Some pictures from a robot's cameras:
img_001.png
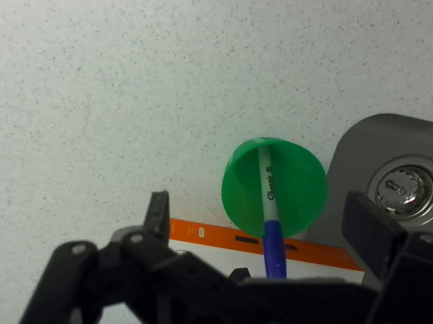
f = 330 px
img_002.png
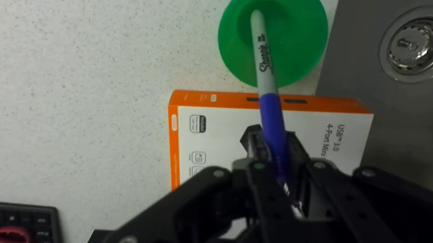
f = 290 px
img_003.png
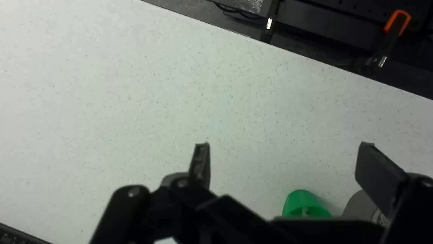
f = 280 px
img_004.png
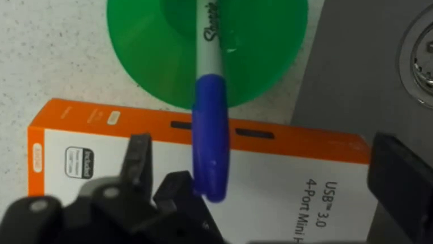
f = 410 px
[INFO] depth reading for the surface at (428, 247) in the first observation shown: 11.5cm
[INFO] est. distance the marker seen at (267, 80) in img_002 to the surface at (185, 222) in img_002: 10.8cm
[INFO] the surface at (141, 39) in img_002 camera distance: 29.1cm
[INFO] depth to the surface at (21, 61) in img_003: 49.7cm
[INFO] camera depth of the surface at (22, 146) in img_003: 53.4cm
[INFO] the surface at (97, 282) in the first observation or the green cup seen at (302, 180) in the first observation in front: The surface at (97, 282) in the first observation
